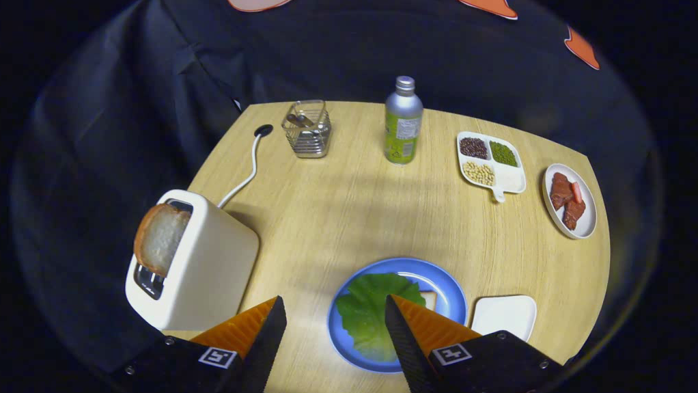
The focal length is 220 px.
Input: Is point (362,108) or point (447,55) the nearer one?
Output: Point (447,55) is nearer.
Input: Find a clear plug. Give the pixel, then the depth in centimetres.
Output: I don't see a clear plug.
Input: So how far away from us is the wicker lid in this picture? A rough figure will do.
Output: No wicker lid in view, so I can't say.
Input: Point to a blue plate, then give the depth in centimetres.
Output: (449,287), 28 centimeters
